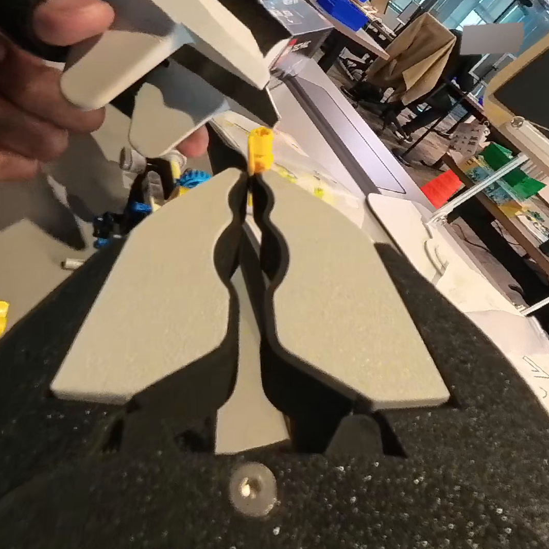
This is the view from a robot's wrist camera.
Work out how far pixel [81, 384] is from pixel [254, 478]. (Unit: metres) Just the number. 0.030
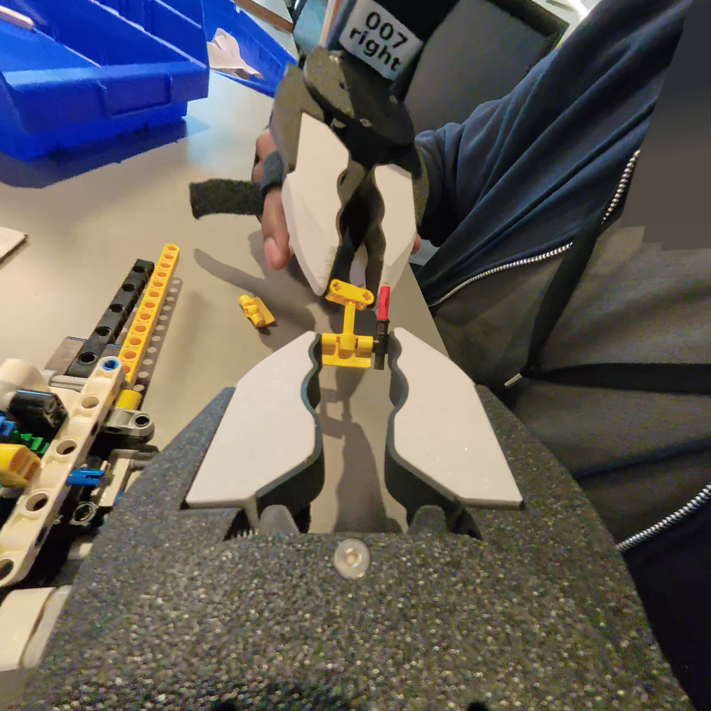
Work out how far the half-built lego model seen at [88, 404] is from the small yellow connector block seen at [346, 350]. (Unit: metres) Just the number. 0.100
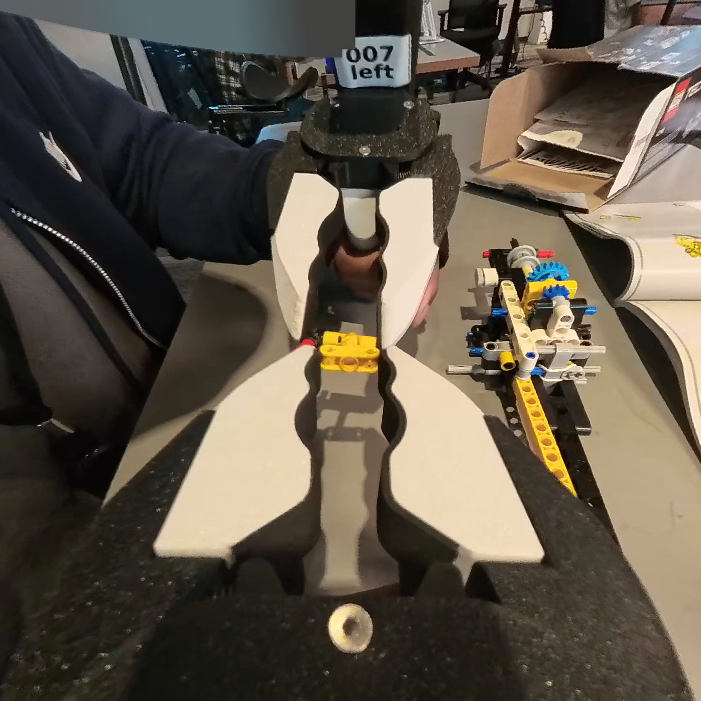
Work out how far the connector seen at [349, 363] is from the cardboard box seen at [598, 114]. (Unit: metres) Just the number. 0.487
